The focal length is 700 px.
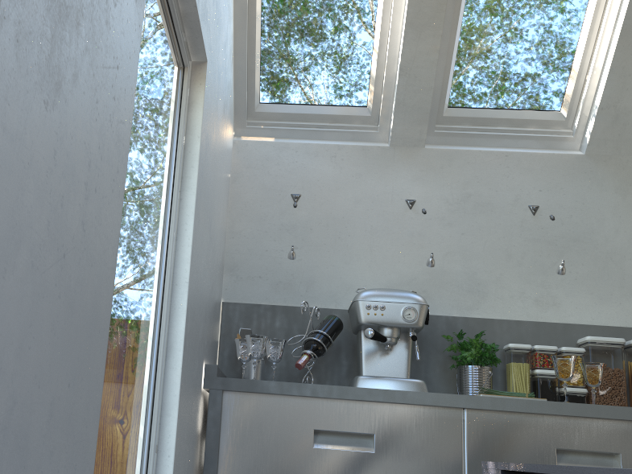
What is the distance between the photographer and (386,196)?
3.69 m

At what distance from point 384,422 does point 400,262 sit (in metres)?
0.99

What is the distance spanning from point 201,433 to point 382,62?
2.06m

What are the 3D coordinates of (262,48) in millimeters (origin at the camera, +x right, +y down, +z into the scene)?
(-269, -972, 3688)

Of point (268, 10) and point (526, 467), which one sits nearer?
point (526, 467)

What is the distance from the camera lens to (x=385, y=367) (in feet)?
10.5

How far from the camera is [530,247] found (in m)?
3.65

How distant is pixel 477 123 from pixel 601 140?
59 cm

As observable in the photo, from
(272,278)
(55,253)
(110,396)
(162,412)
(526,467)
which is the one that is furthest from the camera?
(272,278)

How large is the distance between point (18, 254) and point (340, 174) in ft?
9.69

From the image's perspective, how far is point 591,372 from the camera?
3.10 meters

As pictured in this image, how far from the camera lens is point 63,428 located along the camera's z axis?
1.02 m

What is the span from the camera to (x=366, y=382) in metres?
3.01

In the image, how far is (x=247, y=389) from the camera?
2.81 meters

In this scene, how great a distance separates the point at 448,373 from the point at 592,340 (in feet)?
2.15

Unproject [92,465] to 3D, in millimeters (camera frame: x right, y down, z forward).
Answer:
(-400, 406, 1194)

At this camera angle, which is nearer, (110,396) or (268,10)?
(110,396)

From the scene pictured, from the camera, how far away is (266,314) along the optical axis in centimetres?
347

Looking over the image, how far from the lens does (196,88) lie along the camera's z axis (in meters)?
2.52

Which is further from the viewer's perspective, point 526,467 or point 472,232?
point 472,232

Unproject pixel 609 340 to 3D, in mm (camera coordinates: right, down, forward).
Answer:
(1319, 478, 3387)

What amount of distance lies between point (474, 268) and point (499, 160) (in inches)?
23.4

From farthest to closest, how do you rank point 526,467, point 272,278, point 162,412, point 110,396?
point 272,278 > point 162,412 > point 110,396 > point 526,467
